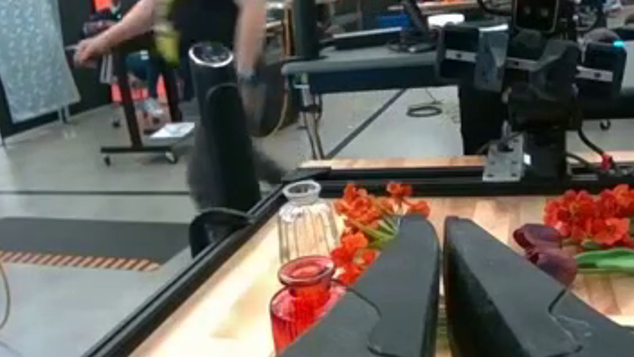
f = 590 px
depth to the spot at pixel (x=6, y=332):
2.38 m.
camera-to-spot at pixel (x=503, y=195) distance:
0.75 m.
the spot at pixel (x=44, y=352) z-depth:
2.21 m.
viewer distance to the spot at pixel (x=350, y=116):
4.74 m.
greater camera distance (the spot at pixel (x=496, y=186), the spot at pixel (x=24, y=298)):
The spot at pixel (x=24, y=298).
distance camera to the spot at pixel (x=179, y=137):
4.22 m.
